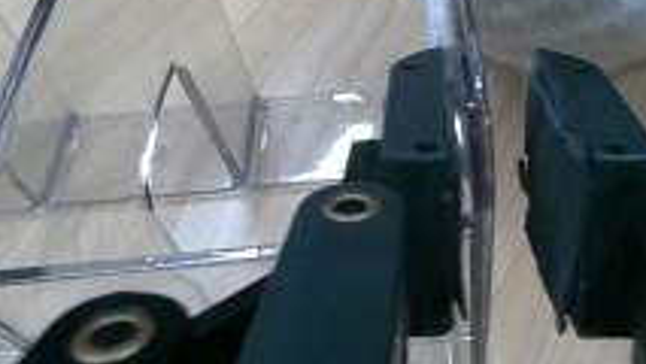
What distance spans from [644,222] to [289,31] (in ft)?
0.854

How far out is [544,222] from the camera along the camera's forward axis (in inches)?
3.43

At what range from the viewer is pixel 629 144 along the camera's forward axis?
73 mm

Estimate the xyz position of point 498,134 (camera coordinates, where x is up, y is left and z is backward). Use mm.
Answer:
(19, -71, -257)

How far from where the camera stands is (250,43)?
12.44 inches

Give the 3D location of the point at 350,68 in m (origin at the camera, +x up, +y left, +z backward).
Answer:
(0.051, -0.013, -0.293)

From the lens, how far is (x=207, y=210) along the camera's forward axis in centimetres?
24.2

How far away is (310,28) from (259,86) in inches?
1.62

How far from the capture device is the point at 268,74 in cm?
30.0

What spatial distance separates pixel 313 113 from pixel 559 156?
0.626 feet

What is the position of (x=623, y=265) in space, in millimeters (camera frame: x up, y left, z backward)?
(-10, -36, -76)

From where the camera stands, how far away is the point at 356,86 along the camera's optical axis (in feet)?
0.939

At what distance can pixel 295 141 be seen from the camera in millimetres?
260

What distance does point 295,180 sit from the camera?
25.0cm

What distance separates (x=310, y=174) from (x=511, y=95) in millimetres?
90

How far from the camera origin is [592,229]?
74mm
